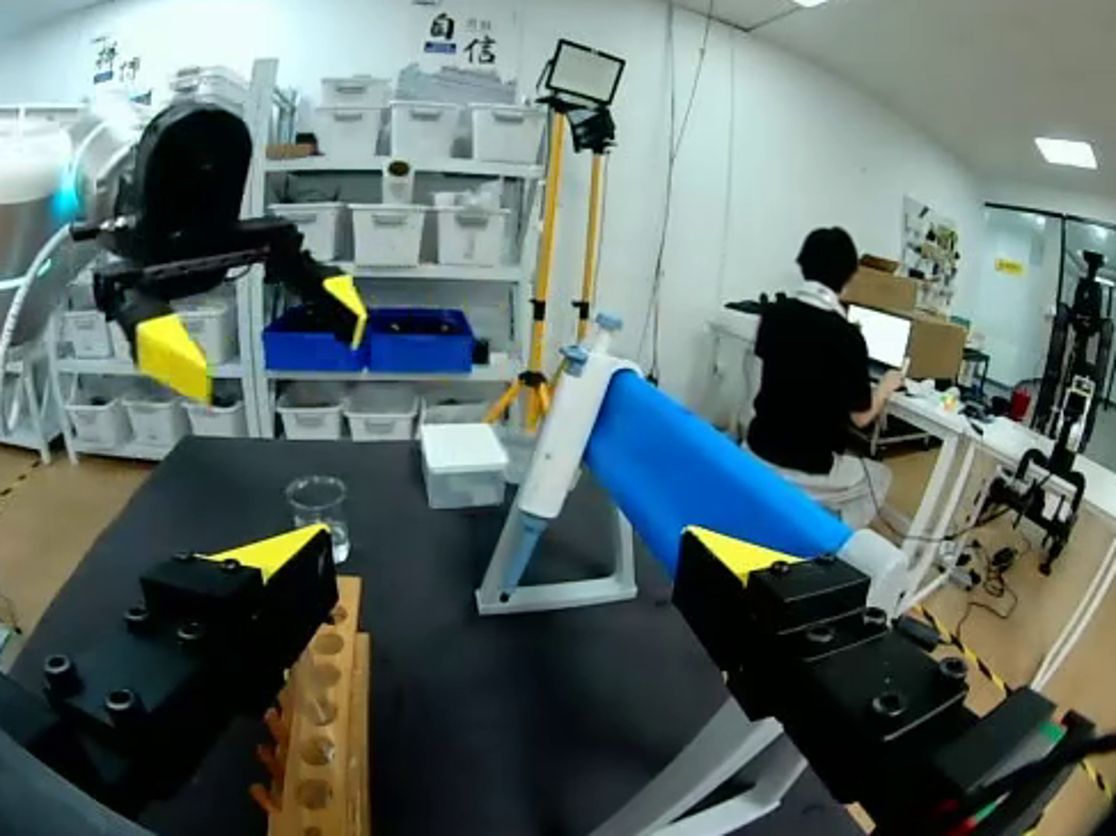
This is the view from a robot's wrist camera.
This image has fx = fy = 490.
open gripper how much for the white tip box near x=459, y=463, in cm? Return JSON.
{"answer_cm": 10.8}
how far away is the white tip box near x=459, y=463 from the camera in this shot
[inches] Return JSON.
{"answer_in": 23.7}
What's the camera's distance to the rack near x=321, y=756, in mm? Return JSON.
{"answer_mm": 187}
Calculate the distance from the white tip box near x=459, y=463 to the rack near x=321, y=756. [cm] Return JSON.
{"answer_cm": 42.8}
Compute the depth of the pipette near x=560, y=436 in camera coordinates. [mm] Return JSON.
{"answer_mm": 316}
